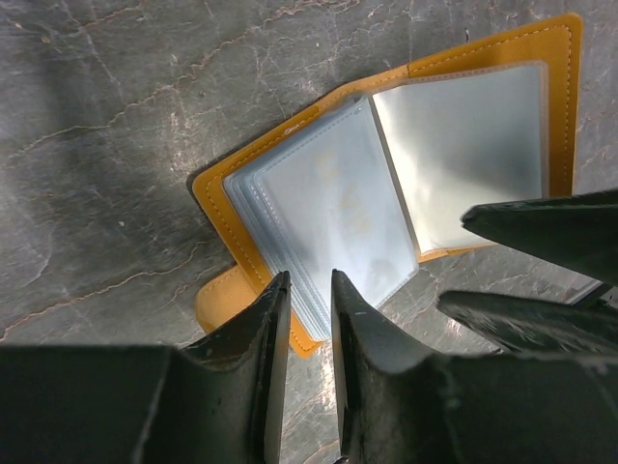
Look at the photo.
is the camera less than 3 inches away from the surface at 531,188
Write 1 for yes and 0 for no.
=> 0
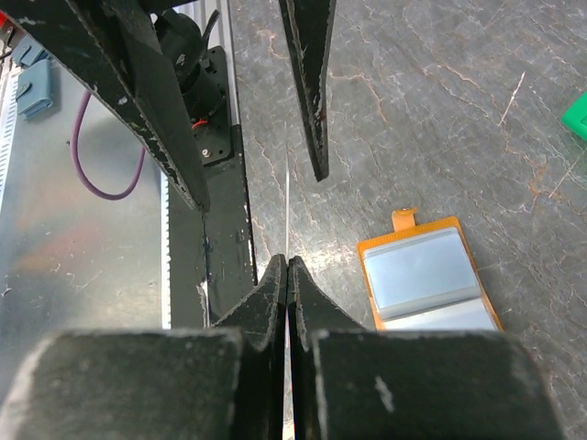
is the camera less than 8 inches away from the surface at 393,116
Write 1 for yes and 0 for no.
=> 0
